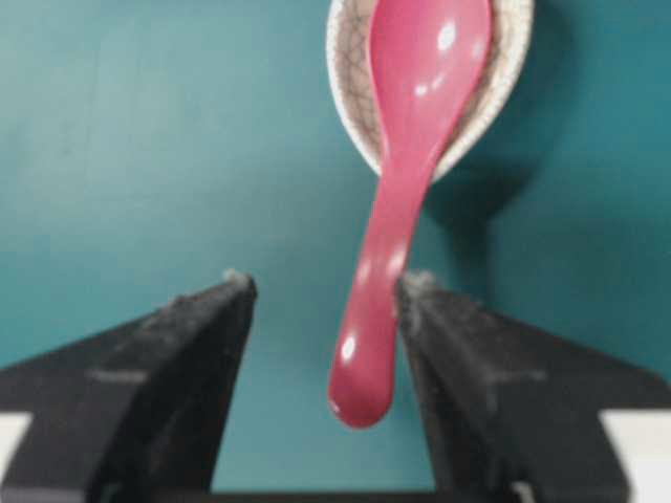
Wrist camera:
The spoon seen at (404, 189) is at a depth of 199 mm.
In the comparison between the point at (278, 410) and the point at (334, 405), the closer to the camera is the point at (334, 405).
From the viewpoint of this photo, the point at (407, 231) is 192 mm away.
